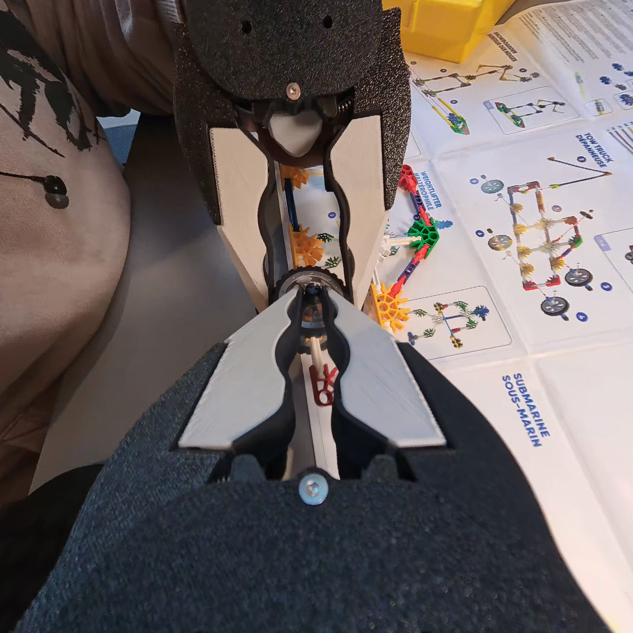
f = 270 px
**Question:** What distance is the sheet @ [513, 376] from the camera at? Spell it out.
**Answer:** Seventeen centimetres

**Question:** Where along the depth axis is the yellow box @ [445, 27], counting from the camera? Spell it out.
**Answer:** Twenty-six centimetres

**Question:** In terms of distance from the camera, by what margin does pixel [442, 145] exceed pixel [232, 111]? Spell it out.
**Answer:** Fourteen centimetres

